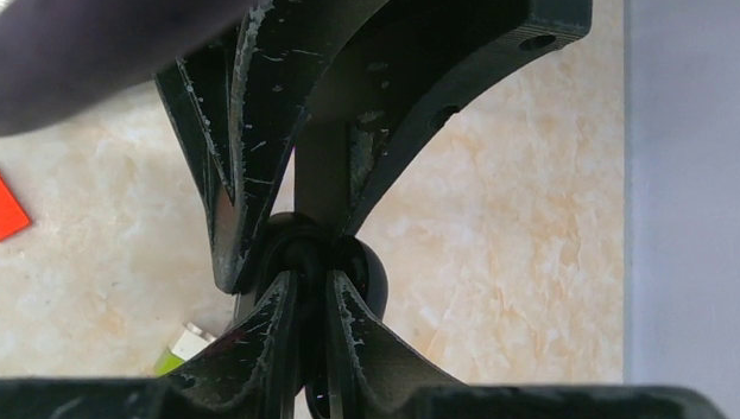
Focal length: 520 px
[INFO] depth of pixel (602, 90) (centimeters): 60.8
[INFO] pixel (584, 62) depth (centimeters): 59.9
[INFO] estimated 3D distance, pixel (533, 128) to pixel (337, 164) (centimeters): 44.4
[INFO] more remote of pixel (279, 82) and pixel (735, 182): pixel (735, 182)
